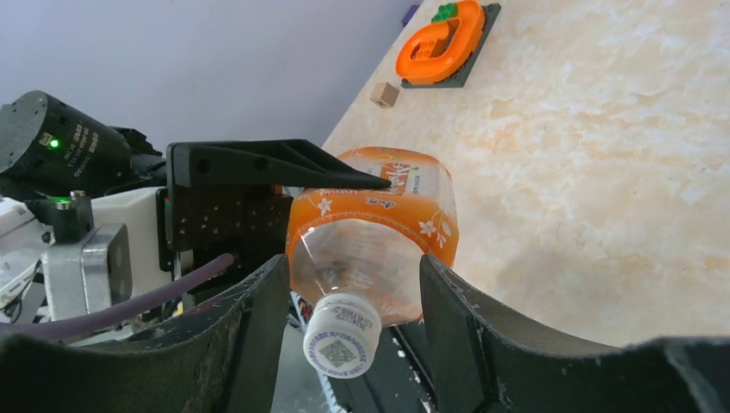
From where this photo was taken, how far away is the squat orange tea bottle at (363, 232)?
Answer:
188 mm
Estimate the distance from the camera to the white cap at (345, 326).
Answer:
149 mm
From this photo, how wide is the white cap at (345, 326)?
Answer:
29 mm
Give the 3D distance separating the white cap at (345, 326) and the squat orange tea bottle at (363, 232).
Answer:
53 mm
